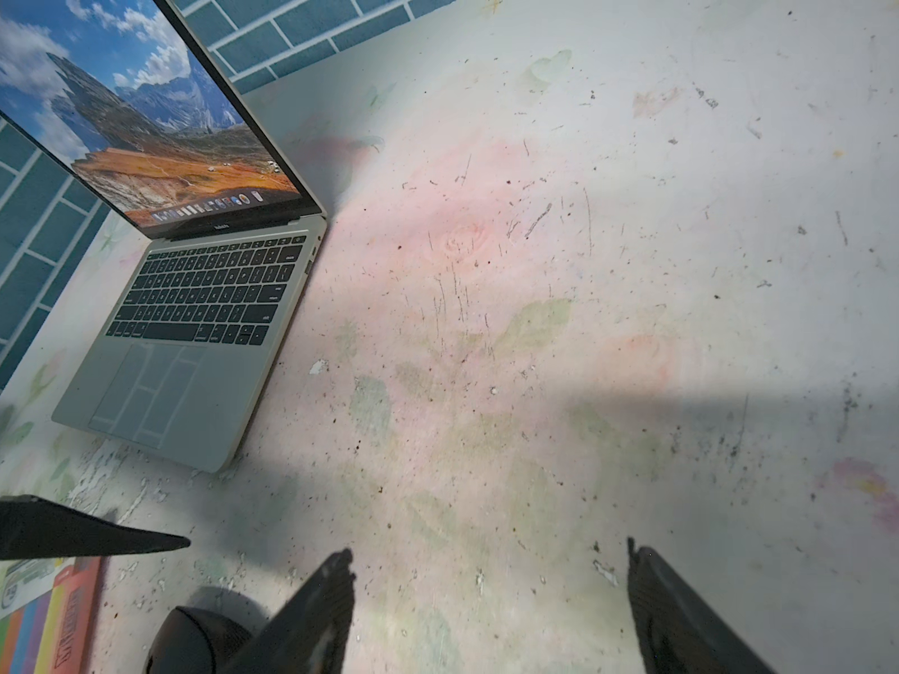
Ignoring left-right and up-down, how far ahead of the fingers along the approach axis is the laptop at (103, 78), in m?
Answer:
approximately 0.273 metres
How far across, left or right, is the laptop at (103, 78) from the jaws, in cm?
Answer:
28.6 centimetres to the left
